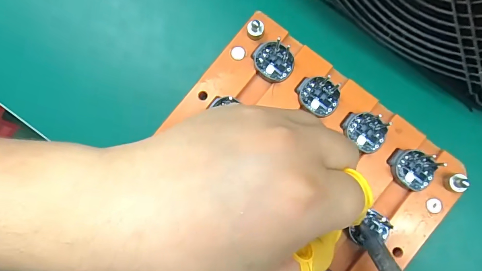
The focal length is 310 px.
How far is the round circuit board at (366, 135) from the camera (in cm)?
21.3
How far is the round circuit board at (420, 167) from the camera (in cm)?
21.0
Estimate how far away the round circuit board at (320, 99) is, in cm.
21.7
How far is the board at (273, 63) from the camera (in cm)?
22.2
